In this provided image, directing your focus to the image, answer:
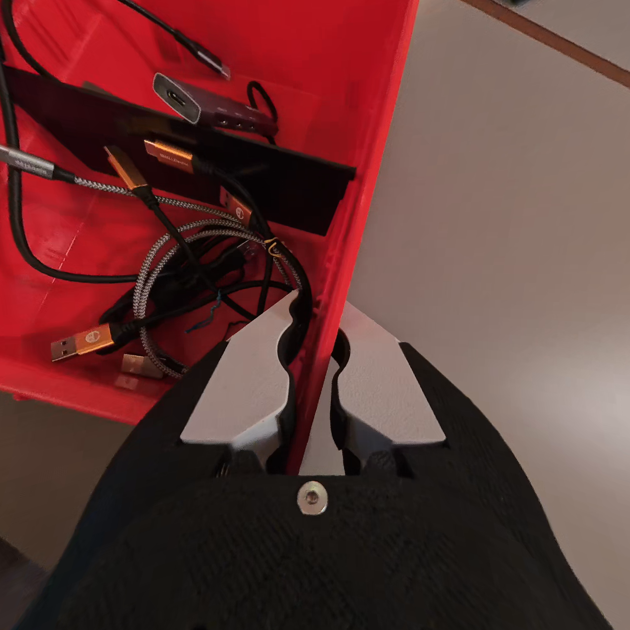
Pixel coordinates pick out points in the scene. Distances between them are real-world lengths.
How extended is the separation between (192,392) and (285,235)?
0.490 ft

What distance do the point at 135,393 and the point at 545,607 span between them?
0.551ft

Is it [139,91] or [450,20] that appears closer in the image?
[139,91]

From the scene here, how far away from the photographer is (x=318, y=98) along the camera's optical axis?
227 mm

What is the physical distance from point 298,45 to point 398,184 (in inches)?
4.99

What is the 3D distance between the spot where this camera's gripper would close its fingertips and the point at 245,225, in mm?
64

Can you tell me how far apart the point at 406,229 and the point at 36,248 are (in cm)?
26.2

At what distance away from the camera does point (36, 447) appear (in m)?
0.174

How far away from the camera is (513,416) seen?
0.194 meters

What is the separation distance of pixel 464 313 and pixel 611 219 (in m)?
0.163

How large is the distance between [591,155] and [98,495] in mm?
395

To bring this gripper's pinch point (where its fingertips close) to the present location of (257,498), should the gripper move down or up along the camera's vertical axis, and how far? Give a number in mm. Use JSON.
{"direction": "down", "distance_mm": 48}

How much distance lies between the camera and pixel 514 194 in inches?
9.04

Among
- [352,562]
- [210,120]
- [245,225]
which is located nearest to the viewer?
[352,562]

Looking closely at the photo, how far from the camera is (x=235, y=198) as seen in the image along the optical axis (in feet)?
0.523

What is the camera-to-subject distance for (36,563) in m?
0.162

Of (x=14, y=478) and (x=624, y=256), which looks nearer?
(x=14, y=478)

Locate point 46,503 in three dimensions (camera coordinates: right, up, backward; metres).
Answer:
(-0.171, -0.120, -0.168)

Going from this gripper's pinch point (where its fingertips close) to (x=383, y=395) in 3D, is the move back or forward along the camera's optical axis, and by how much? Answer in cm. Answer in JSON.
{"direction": "back", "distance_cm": 7.8}

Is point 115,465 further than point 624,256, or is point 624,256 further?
point 624,256

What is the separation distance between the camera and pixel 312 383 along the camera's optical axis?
0.320ft

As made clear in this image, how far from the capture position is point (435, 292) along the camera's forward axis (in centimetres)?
20.9

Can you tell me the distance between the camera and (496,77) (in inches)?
9.95

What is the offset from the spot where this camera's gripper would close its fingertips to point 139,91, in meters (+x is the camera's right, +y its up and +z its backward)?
(-0.139, 0.165, -0.057)

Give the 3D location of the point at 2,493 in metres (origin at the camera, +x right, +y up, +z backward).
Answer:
(-0.198, -0.113, -0.168)

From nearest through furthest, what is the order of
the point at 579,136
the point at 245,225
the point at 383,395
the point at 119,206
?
the point at 383,395 → the point at 245,225 → the point at 119,206 → the point at 579,136

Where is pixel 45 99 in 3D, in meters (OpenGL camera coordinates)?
(-0.142, 0.113, -0.139)
